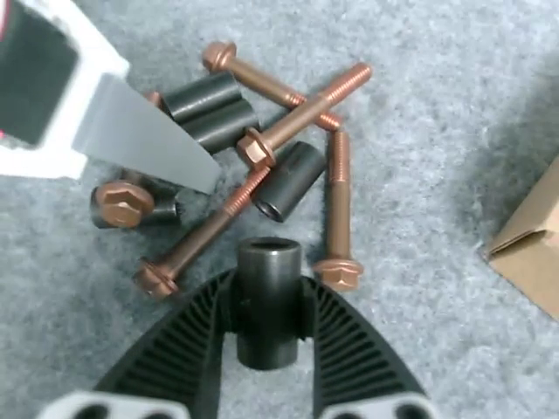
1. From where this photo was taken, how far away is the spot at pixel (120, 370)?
8.2 cm
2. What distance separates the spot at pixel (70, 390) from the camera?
14.5 cm
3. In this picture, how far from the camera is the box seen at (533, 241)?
14.7 cm
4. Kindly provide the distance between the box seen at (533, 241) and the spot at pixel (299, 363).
10.0 cm
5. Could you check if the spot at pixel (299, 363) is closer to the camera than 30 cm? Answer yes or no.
yes
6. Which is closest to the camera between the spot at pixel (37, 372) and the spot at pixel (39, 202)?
the spot at pixel (37, 372)
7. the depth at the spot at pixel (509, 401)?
15.5 cm
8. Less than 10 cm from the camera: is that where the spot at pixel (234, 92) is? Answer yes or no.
no
